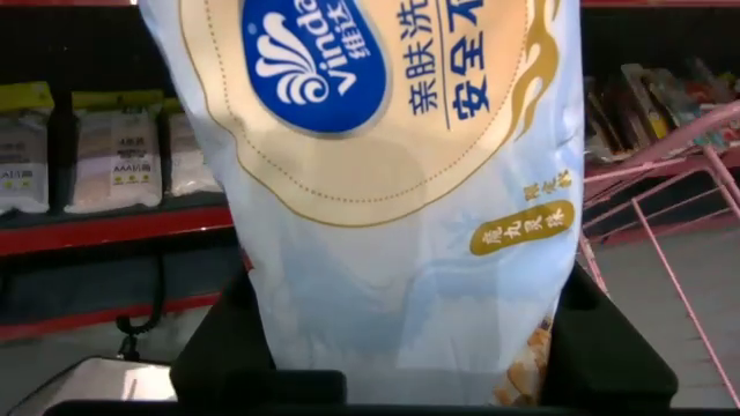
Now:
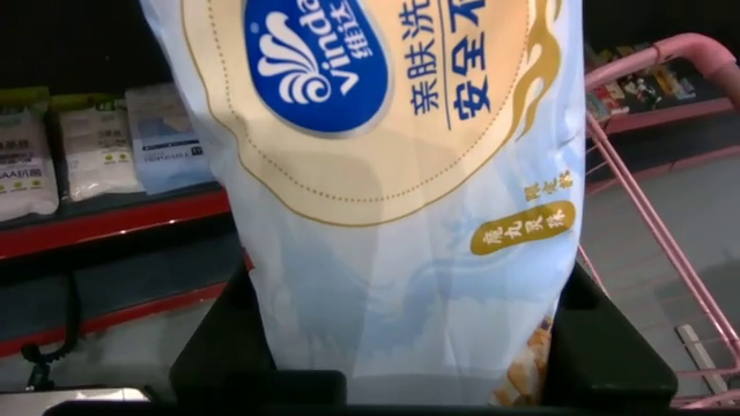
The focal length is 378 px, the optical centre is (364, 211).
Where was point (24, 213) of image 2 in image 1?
[134, 203]
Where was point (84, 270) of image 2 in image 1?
[172, 255]
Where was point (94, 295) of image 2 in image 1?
[177, 279]
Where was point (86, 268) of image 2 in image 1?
[173, 253]
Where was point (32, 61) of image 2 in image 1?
[154, 68]
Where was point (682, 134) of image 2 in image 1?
out of view
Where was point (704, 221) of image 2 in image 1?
out of view
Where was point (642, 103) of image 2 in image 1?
out of view
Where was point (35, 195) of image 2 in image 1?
[144, 188]
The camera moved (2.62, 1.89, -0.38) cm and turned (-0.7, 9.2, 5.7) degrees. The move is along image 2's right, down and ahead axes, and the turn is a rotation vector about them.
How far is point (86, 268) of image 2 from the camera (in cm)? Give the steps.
In image 1: (173, 253)
Lens distortion: small
Without the rotation = (173, 253) rotated by (0.7, -9.2, -5.7) degrees = (96, 276)
Disparity in x = 96 − 86 = 10 px
Pixels from centre = 96 − 364 = -268 px
Depth = (focal length × move right − pixels from centre × move ahead) ÷ disparity = (378 × 2.62 − (-268) × (-0.38)) ÷ 10 = (990.36 − 101.84) ÷ 10 = 888.52 ÷ 10 = 88.9 cm
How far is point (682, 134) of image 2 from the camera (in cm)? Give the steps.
In image 1: out of view, so can't triangulate
Depth by eye ≈ 154.2 cm
